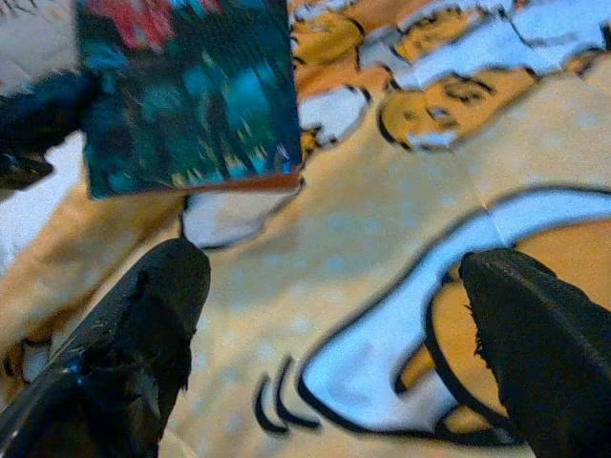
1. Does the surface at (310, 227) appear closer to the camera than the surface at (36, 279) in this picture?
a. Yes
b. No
a
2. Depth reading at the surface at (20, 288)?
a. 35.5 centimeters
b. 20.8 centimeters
a
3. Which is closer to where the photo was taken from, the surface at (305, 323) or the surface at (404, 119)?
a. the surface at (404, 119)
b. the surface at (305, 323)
b
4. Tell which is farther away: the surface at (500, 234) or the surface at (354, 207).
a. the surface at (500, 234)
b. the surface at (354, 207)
b
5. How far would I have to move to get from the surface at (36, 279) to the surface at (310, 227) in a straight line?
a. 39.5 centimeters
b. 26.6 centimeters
b
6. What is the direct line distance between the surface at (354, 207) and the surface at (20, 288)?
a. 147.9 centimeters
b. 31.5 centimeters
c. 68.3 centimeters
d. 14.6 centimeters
b
